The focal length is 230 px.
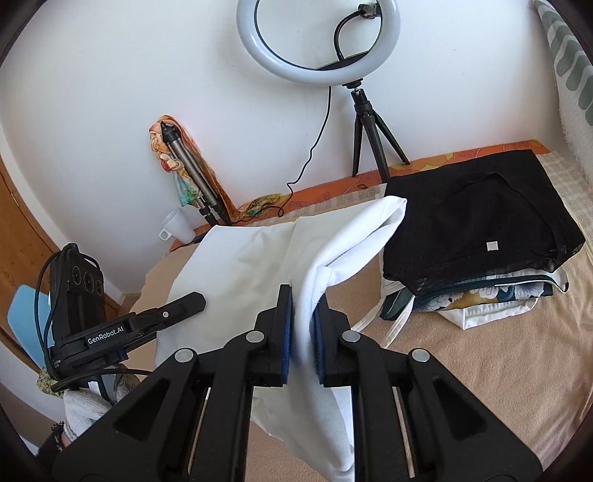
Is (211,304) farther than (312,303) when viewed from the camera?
Yes

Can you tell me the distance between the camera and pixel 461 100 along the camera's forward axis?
32.4 centimetres

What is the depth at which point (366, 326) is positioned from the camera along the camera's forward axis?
24.6cm

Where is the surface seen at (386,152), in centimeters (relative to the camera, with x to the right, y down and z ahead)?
(19.8, -17.8, 45.2)

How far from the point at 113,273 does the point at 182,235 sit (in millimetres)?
1028

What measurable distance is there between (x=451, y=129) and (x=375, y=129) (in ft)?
0.670

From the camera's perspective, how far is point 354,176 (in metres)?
0.501

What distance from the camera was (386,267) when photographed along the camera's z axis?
0.214m

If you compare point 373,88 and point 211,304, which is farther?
point 373,88

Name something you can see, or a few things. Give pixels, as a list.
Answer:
- white cloth [259,260]

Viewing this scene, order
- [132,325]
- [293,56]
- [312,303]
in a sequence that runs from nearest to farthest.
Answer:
[312,303], [132,325], [293,56]

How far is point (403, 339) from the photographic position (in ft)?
0.704

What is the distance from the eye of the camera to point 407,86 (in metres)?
0.339

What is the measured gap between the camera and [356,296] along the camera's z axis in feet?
0.940

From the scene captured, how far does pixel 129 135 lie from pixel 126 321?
60.3cm

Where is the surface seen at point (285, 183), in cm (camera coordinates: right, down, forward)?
(-2.8, -12.2, 54.9)

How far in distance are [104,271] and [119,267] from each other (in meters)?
0.353

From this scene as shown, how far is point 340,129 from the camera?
1.426 feet
